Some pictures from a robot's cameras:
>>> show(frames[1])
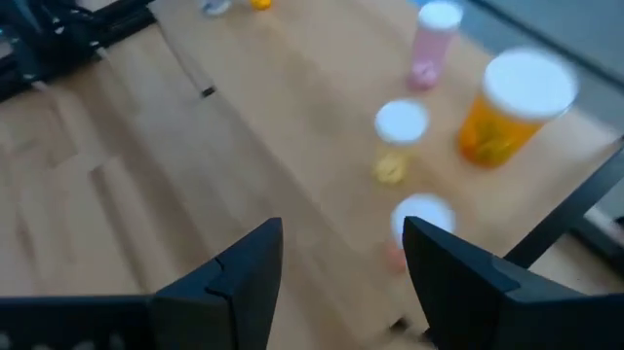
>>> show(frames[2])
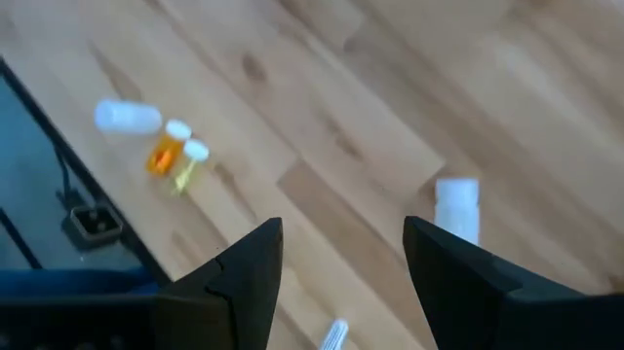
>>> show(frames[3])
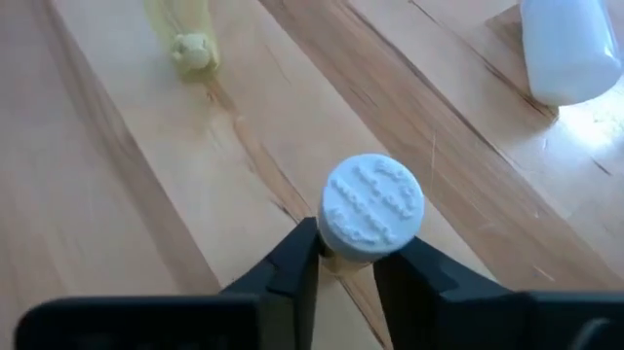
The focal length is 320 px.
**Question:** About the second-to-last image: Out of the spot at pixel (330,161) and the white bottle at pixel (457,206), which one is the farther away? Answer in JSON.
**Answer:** {"result": "spot at pixel (330,161)"}

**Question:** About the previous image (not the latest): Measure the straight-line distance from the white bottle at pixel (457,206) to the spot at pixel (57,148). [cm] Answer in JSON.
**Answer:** {"result_cm": 50.2}

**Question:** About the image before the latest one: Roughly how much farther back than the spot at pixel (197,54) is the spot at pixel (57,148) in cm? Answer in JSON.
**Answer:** {"result_cm": 7.7}

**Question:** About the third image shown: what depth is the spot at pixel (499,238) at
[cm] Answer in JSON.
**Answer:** {"result_cm": 13.3}

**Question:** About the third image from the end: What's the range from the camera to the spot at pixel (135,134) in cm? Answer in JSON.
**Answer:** {"result_cm": 44.7}

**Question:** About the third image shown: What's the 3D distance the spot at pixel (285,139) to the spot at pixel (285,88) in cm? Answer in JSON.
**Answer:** {"result_cm": 2.7}

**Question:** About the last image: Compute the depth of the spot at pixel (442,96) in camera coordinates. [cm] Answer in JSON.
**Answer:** {"result_cm": 15.6}

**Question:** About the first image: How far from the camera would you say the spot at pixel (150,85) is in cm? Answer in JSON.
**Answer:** {"result_cm": 48.7}

